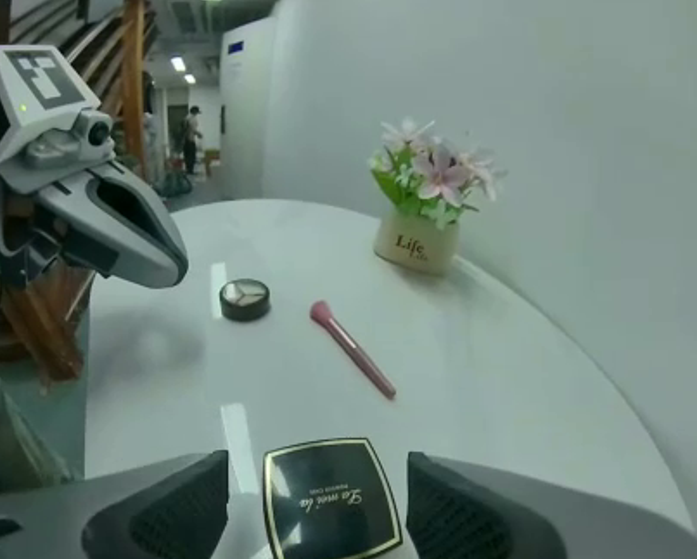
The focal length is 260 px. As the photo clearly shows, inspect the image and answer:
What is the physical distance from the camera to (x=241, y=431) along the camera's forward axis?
0.138m

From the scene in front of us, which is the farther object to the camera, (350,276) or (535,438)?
(350,276)

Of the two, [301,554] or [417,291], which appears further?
[417,291]

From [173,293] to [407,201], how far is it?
0.300 m

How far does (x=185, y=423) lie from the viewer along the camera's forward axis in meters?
0.132

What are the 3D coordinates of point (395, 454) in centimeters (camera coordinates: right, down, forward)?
(3.3, 11.1, 14.6)

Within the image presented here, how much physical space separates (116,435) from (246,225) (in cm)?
37.4

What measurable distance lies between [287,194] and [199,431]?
1811 mm

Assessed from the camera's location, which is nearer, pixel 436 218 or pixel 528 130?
pixel 436 218

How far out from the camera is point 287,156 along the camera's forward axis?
1.718 metres

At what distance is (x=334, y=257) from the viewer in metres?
0.378

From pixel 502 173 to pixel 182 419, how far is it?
424 mm

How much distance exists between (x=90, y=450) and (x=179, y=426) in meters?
0.063

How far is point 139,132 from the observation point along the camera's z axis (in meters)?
1.842

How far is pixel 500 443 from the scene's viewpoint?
6.53 inches

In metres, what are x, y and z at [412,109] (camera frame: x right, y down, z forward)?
(0.168, -0.432, 0.630)

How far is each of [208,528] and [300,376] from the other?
0.432 feet

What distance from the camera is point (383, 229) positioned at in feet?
1.320

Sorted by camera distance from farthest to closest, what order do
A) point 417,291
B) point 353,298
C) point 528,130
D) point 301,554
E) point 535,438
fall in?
point 528,130 → point 417,291 → point 353,298 → point 535,438 → point 301,554

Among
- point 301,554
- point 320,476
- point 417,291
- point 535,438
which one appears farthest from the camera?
point 417,291

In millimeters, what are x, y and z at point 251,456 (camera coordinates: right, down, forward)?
(-56, 103, 126)

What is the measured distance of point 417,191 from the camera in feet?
1.005

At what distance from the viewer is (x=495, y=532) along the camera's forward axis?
0.127 ft
